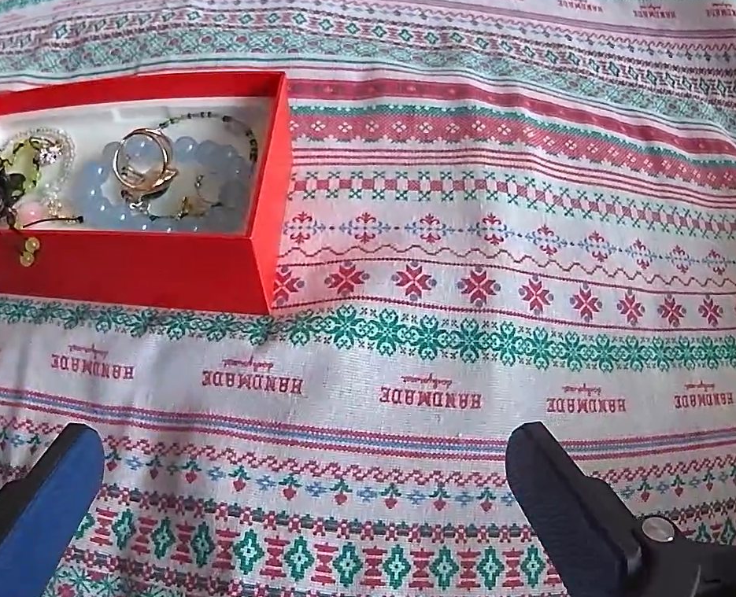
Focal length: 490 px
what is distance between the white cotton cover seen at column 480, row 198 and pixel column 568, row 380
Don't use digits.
Ten centimetres
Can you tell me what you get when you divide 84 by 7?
84 divided by 7 is 12.
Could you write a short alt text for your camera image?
An open red box of jewelry on a patterned cloth, seen between two gripper jaws.
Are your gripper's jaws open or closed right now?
Open
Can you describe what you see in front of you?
A red box holding beaded bracelets and other jewelry sits on a white cloth printed with red, green and blue folk-style patterns, with the two dark tips of my gripper in the foreground.
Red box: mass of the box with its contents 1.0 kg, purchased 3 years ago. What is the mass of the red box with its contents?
1.0 kg
